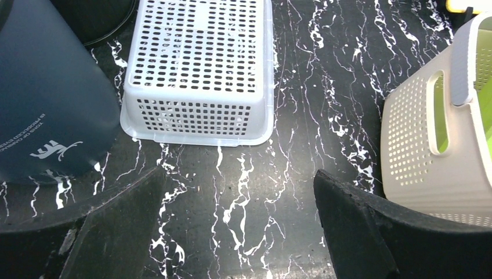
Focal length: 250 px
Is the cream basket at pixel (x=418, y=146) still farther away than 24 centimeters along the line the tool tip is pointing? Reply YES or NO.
NO.
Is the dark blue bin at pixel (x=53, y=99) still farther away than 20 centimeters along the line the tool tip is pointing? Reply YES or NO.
NO.
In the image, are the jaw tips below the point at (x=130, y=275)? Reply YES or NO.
NO.
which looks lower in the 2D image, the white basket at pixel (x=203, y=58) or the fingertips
The fingertips.
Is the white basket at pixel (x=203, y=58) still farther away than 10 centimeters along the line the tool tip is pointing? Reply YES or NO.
YES.
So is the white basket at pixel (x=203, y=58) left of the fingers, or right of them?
Left.
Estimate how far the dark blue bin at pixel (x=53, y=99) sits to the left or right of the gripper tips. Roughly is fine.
19 centimeters left.
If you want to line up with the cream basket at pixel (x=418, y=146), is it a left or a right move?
Right.
